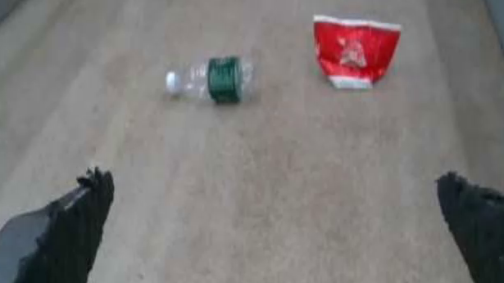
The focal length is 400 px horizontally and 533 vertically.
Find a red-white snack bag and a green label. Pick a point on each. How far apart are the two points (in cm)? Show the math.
Red-white snack bag: pixel (354, 48), depth ≈ 74.8 cm
Green label: pixel (223, 69), depth ≈ 73.8 cm
Offset in the image plane ≈ 24.6 cm
Depth offset = 74.8 − 73.8 = 1.0 cm
Distance = √(offset in the image plane² + depth offset²) = √(24.6² + 1.0²) = 24.6 cm
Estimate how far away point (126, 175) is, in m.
0.684
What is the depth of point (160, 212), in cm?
62.7
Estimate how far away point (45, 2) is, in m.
1.134
